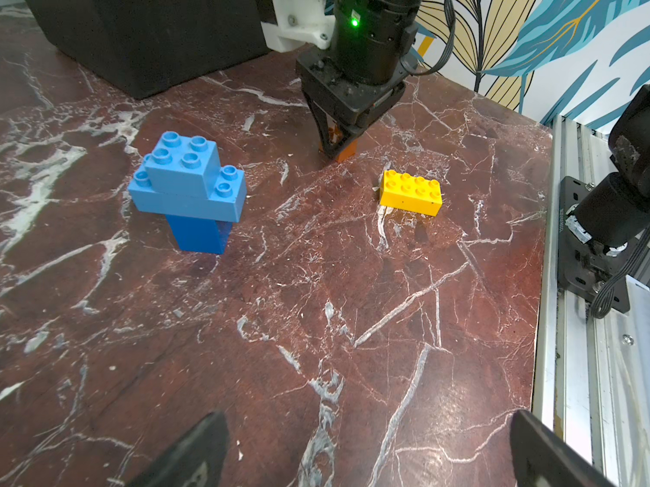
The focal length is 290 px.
<question>How far do the arm's fingertips sit from the long light-blue lego brick located at x=181, y=164?</question>
<answer>About 17.3 centimetres.</answer>
<question>Is the yellow brick located at x=408, y=193 higher or lower than the gripper's aim point in the wrist camera, and by what distance?</question>
<answer>Up by 0.6 centimetres.</answer>
<question>Looking at the image, how far left or right of the fingertips is the yellow brick located at x=408, y=193?</question>
<answer>Right by 4.4 centimetres.</answer>
<question>Would a 50 centimetres advance of the TCP along its approach vector fall short of the yellow brick located at x=408, y=193? Reply YES or NO.</question>
<answer>NO.</answer>
